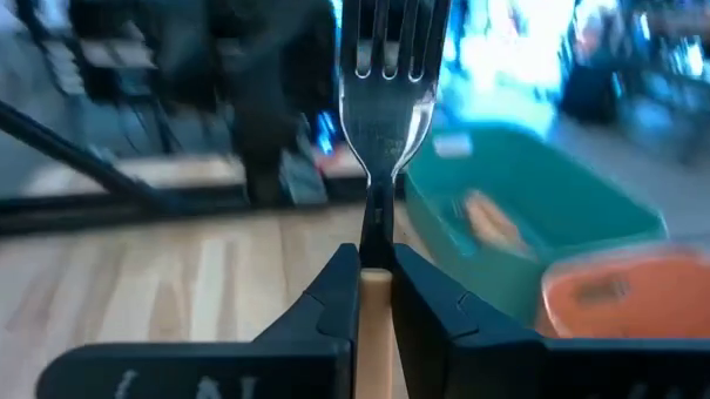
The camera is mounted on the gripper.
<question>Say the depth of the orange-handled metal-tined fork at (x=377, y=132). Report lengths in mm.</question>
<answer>It's 99 millimetres away.</answer>
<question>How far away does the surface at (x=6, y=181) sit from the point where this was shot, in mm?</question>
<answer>504 millimetres from the camera.</answer>
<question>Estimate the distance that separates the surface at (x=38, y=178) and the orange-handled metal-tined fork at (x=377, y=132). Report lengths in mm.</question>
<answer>Estimated: 649 millimetres.</answer>
